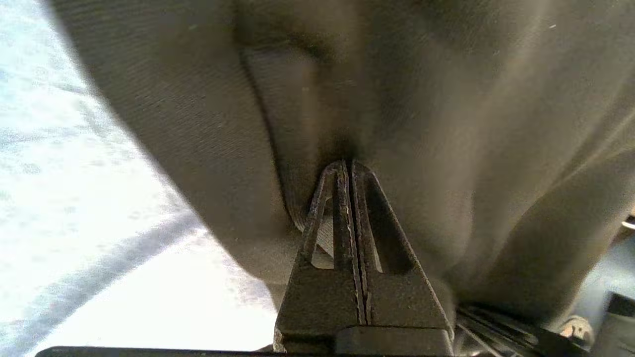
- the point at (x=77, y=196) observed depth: 6.0 inches.
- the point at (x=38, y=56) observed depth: 4.9 inches.
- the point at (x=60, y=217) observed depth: 6.0 inches.
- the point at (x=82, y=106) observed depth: 5.4 inches.
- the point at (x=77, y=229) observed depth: 6.2 inches.
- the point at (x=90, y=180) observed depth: 5.9 inches.
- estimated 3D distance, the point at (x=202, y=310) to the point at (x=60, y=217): 3.9 inches.
